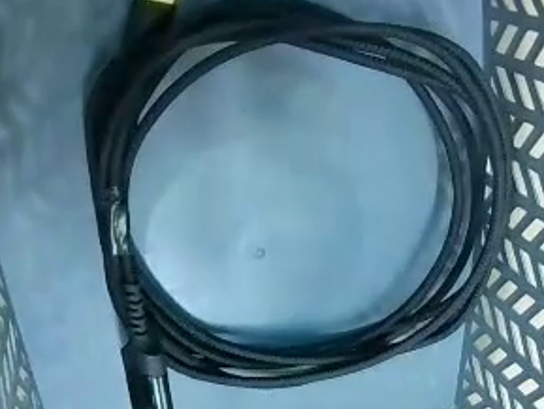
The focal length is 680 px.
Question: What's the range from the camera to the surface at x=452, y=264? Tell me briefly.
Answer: About 288 millimetres from the camera.

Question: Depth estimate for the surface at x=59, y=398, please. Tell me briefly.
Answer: It's roughly 271 millimetres from the lens.

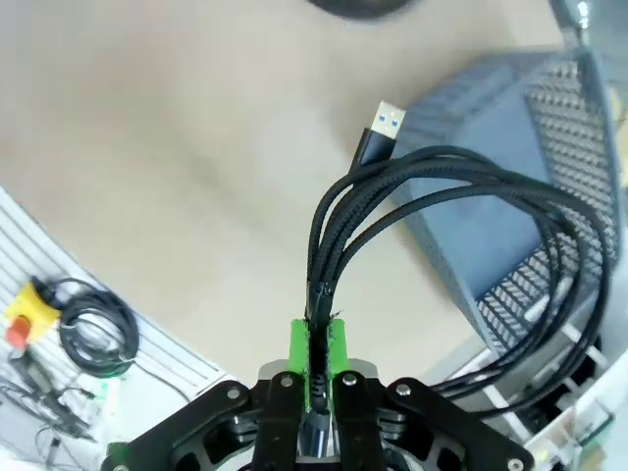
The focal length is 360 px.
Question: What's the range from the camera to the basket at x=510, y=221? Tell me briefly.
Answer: About 404 millimetres from the camera.

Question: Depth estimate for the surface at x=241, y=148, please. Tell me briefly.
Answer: It's roughly 300 millimetres from the lens.

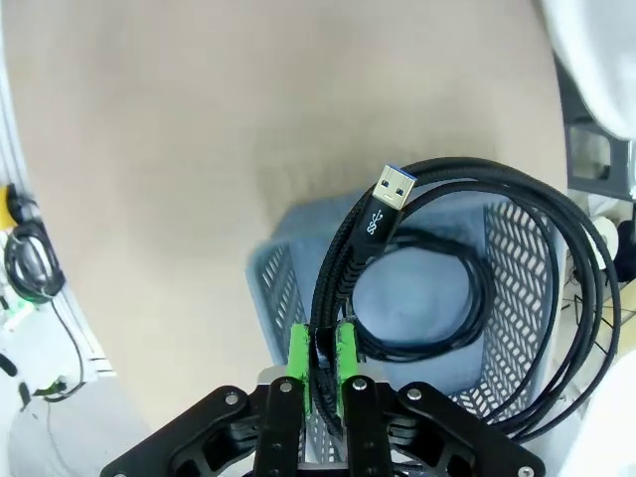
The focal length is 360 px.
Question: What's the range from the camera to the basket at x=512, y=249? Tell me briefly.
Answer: About 291 millimetres from the camera.

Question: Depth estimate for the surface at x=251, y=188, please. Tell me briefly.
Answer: It's roughly 331 millimetres from the lens.

